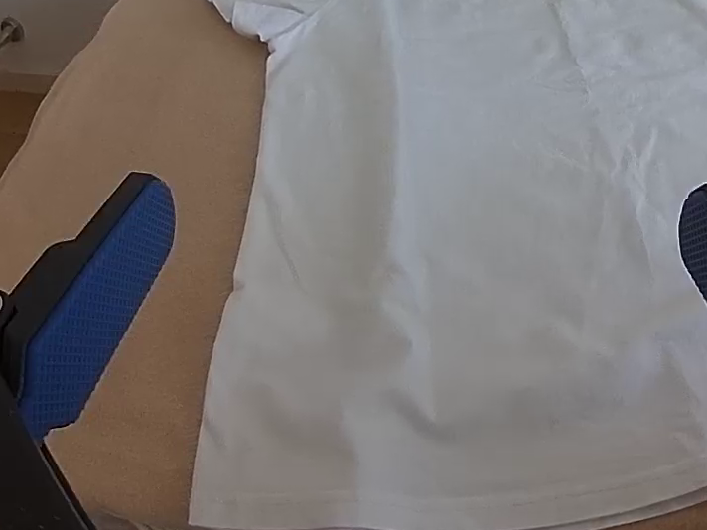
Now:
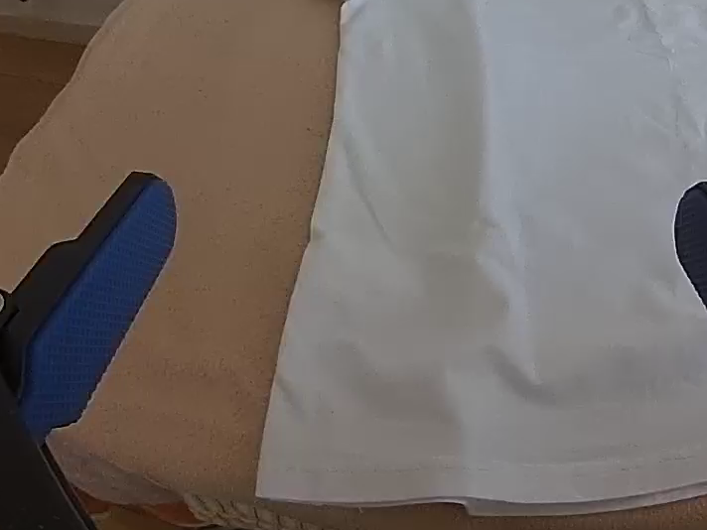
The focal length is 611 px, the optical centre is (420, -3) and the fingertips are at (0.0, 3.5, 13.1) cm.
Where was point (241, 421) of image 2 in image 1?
[172, 458]
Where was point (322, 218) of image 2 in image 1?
[243, 268]
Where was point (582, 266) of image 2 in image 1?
[485, 306]
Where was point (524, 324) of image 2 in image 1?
[425, 364]
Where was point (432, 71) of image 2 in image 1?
[349, 119]
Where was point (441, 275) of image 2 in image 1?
[348, 320]
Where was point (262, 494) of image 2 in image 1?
[194, 523]
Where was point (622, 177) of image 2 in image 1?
[530, 214]
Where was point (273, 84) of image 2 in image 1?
[202, 140]
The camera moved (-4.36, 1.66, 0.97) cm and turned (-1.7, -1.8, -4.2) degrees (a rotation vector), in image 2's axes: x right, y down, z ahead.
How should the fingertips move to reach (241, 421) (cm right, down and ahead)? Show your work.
In image 1: (172, 458)
Lens distortion: too large to triangulate
Depth ≈ 18.7 cm
Right of the camera ≈ -6.9 cm
Down from the camera ≈ 16.4 cm
Offset = (right, down, depth) − fingertips = (-6.9, 16.4, 18.7) − (0.0, 3.5, 13.1) = (-6.9, 12.9, 5.6) cm
Would the fingertips close on that exact spot? no
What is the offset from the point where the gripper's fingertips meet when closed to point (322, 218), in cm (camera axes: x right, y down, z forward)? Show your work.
In image 1: (243, 268)
Lens distortion: too large to triangulate
Depth ≈ 26.6 cm
Right of the camera ≈ -4.5 cm
Down from the camera ≈ 10.2 cm
Offset = (right, down, depth) − fingertips = (-4.5, 10.2, 26.6) − (0.0, 3.5, 13.1) = (-4.5, 6.7, 13.5) cm
Would the fingertips close on that exact spot? no
